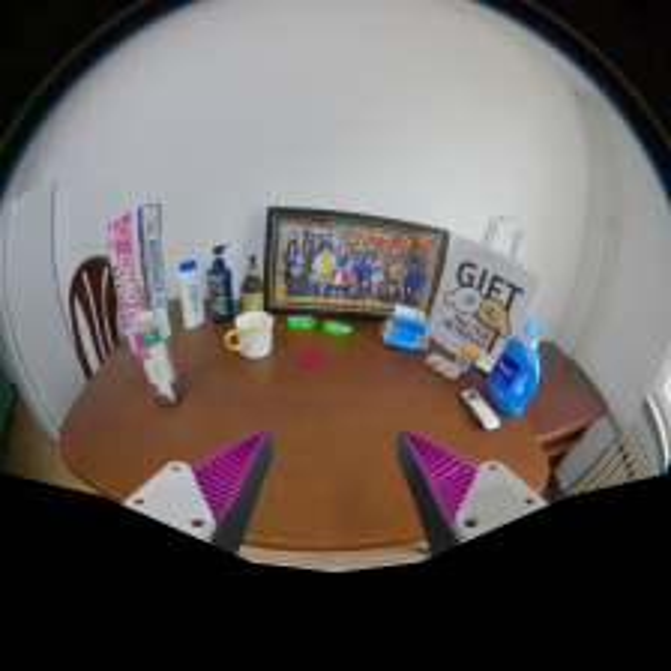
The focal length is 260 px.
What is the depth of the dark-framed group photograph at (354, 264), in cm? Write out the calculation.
Physical span ≈ 33.0 cm
Edges: (351, 317), (358, 215)
Span in pixels = sqrt((358 - 351)^2 + (317 - 215)^2) = 102 px
Depth = focal length * physical span / span in pixels = 260 * 33.0 / 102 = 84.1 cm
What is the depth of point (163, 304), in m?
0.608
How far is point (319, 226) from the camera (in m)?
0.765
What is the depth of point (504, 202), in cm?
79.0
